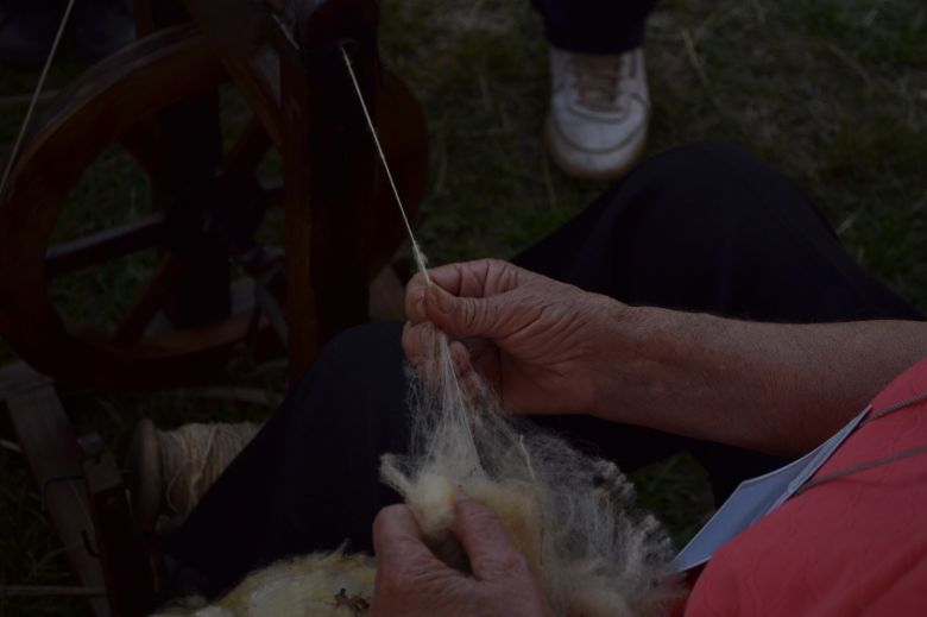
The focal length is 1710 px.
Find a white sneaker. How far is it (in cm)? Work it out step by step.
Location: (597, 112)
Opposite edges: (593, 177), (600, 55)
Size in the image = sqrt((600 - 593)^2 + (177 - 55)^2) = 122 px
Physical size: about 13.9 cm
Distance from the camera = focal length * physical size / size in the image = 1710 * 13.9 / 122 = 194.8 cm
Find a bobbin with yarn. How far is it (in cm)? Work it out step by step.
Location: (180, 466)
Opposite edges: (132, 503), (253, 422)
Size in the image = sqrt((253 - 132)^2 + (503 - 422)^2) = 146 px
Physical size: about 11.2 cm
Distance from the camera = focal length * physical size / size in the image = 1710 * 11.2 / 146 = 131.2 cm
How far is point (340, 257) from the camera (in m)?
1.174
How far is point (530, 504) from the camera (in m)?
0.981
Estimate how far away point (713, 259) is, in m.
1.146
